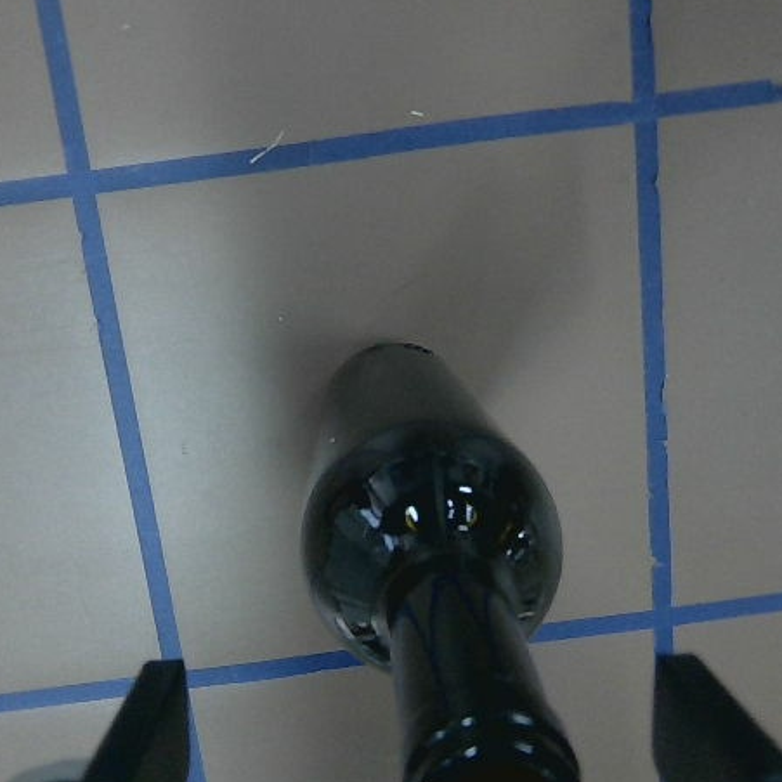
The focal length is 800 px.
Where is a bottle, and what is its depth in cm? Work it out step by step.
Location: (430, 531)
Edge pixels: (311, 588), (558, 568)
Size in the image = √((558 - 311)² + (588 - 568)²) = 248 px
Real size ≈ 6.7 cm
Distance from the camera = focal length × real size / size in the image = 800 × 6.7 / 248 = 21.6 cm
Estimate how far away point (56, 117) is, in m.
0.34
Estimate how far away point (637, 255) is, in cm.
35.3
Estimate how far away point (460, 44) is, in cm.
33.2
